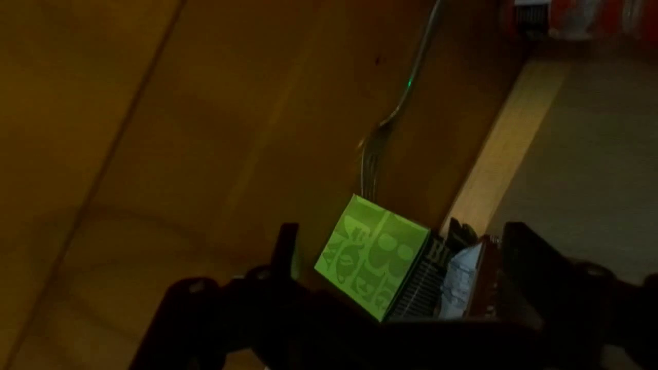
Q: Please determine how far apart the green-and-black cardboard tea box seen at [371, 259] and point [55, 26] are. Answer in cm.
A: 22.3 cm
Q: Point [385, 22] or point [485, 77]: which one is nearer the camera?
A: point [385, 22]
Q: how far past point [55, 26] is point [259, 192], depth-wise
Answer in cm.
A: 8.8 cm
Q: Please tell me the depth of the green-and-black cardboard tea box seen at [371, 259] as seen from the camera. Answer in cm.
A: 27.1 cm
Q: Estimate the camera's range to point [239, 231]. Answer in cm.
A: 26.2 cm
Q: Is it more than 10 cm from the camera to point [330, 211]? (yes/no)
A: yes
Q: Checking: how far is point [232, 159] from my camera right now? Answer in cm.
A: 24.3 cm
